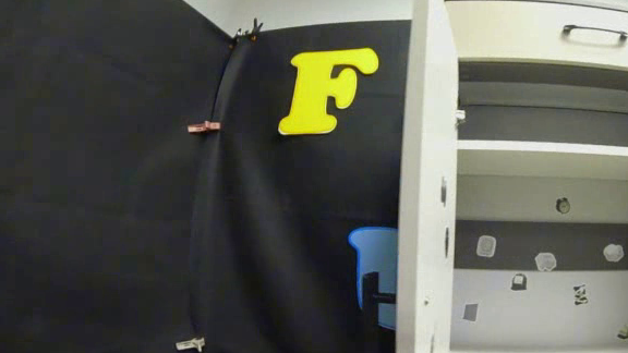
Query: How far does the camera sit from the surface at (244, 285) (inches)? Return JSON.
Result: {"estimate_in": 38.0}
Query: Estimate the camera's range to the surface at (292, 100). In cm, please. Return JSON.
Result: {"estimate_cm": 103.0}
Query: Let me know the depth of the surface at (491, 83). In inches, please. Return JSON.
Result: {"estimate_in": 22.6}
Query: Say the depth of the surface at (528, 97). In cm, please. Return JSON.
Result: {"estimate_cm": 60.8}
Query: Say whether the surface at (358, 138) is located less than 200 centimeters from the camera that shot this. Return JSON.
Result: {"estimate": true}
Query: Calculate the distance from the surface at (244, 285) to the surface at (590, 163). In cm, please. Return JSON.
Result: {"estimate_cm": 92.9}
